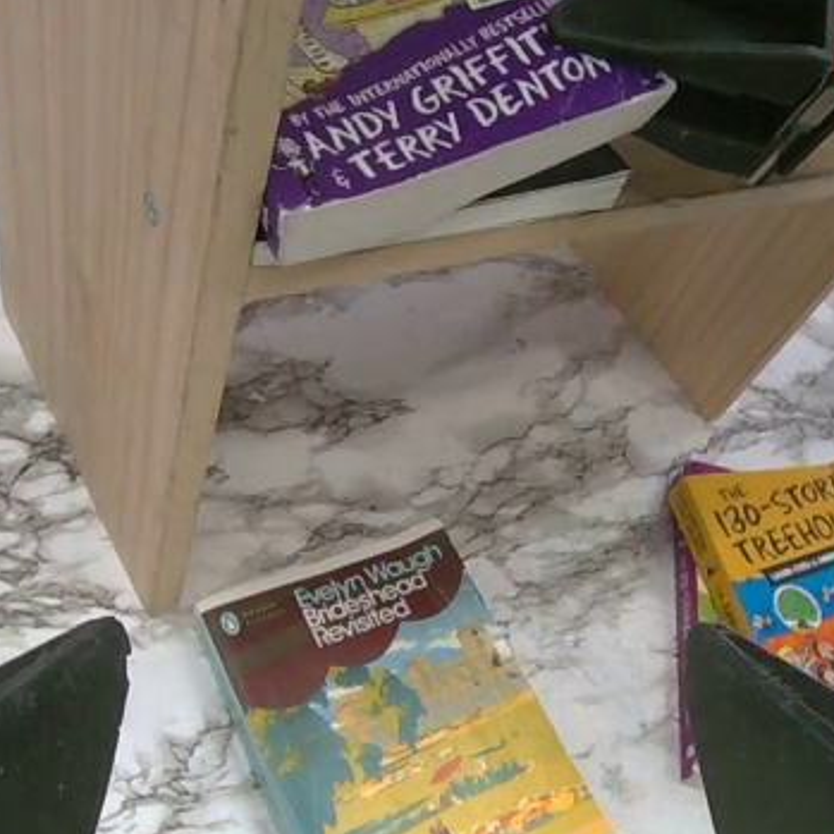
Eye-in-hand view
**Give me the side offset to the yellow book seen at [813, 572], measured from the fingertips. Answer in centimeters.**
21.0 centimeters right

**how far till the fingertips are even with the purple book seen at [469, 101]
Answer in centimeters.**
18.5 centimeters

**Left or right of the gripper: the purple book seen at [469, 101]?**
Right

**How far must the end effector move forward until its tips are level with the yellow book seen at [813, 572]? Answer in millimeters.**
231 millimeters

